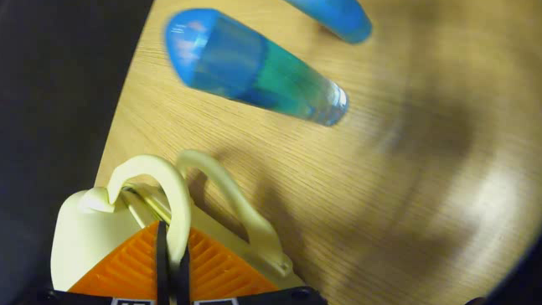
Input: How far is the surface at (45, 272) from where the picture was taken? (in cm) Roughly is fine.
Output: I'd estimate 54 centimetres.
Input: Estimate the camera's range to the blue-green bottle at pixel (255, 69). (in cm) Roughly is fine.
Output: Somewhere near 13 centimetres.
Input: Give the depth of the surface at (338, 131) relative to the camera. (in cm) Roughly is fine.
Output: It's about 23 centimetres away.
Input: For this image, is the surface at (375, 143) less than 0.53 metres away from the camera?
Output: yes
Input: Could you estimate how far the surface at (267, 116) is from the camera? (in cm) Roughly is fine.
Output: Looks like 28 centimetres.
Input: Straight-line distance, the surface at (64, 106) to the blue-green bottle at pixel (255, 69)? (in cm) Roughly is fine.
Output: Around 51 centimetres.
